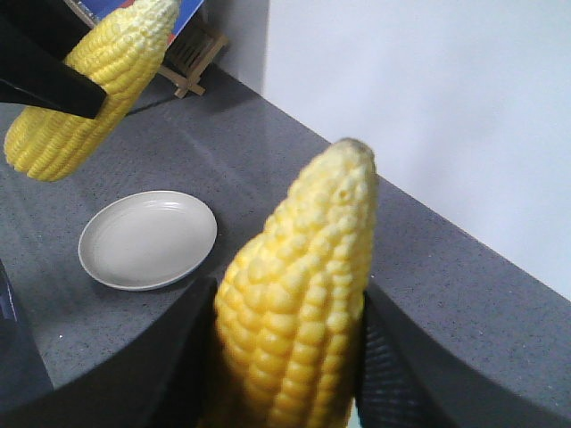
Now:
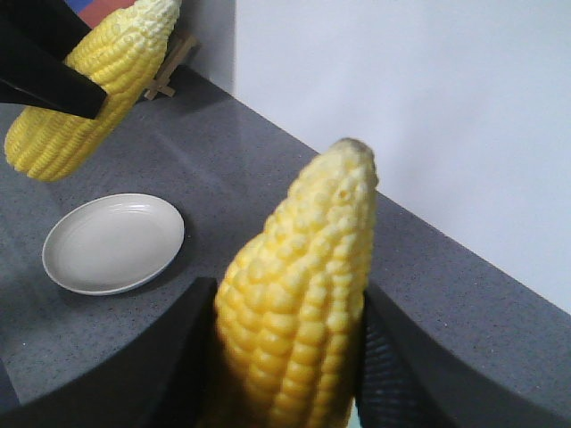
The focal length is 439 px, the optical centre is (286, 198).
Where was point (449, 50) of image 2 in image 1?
[491, 53]
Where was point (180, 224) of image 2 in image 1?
[212, 222]
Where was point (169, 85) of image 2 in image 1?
[199, 83]
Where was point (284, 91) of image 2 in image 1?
[314, 91]
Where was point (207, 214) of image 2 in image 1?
[238, 213]
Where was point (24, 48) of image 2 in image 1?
moved
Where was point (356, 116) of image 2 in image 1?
[389, 118]
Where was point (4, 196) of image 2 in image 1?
[39, 190]
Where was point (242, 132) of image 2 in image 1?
[271, 132]
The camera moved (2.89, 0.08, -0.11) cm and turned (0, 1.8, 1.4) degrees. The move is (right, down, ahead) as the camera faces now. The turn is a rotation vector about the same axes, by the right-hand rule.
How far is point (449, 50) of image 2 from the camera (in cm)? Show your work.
Same point in image 1: (491, 53)
Lens distortion: small
With the camera's turn undone = (491, 53) rotated by (0, -1.8, -1.4) degrees = (471, 50)
Shift in x = 471 - 449 = 22 px
Pixels from centre = 471 - 286 = 185 px
Depth = (focal length * move right - pixels from centre * move ahead) / shift = (439 * 2.89 - 185 * (-0.11)) / 22 = (1268.71 - (-20.35)) / 22 = 1289.06 / 22 = 58.6 cm
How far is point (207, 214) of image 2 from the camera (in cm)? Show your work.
Same point in image 1: (238, 213)
Lens distortion: small
With the camera's turn undone = (238, 213) rotated by (0, -1.8, -1.4) degrees = (224, 214)
Shift in x = 224 - 207 = 17 px
Pixels from centre = 224 - 286 = -62 px
Depth = (focal length * move right - pixels from centre * move ahead) / shift = (439 * 2.89 - (-62) * (-0.11)) / 17 = (1268.71 - 6.82) / 17 = 1261.89 / 17 = 74.2 cm
